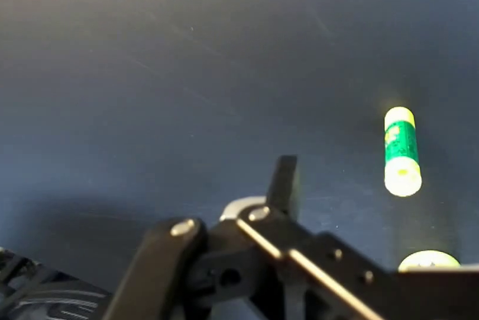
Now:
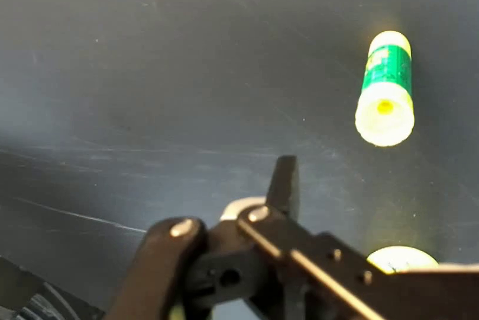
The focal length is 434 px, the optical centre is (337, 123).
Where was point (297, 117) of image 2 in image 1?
[338, 169]
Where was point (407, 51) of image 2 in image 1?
[412, 123]
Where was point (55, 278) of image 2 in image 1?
hidden
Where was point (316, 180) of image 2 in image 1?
[357, 211]
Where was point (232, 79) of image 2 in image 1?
[290, 149]
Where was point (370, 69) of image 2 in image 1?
[388, 143]
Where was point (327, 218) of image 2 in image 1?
[368, 236]
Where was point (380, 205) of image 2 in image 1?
[407, 223]
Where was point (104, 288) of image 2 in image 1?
hidden
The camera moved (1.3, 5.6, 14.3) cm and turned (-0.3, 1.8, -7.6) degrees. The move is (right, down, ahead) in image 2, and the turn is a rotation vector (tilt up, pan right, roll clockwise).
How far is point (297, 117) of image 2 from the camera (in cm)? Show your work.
Same point in image 1: (338, 169)
Lens distortion: small
With the camera's turn undone = (338, 169) rotated by (0.3, -1.8, 7.6) degrees = (318, 166)
Disparity in y = 166 - 117 = 49 px
Pixels from centre = 166 - 123 = 43 px
Depth = (focal length * move down - pixels from centre * move ahead) / disparity = (434 * 5.6 - 43 * 14.3) / 49 = (2430.4 - 614.9) / 49 = 1815.5 / 49 = 37.1 cm
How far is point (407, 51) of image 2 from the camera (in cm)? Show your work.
Same point in image 1: (412, 123)
Lens distortion: small
With the camera's turn undone = (412, 123) rotated by (0.3, -1.8, 7.6) degrees = (398, 130)
Disparity in y = 130 - 51 = 79 px
Pixels from centre = 130 - 123 = 7 px
Depth = (focal length * move down - pixels from centre * move ahead) / disparity = (434 * 5.6 - 7 * 14.3) / 79 = (2430.4 - 100.1) / 79 = 2330.3 / 79 = 29.5 cm
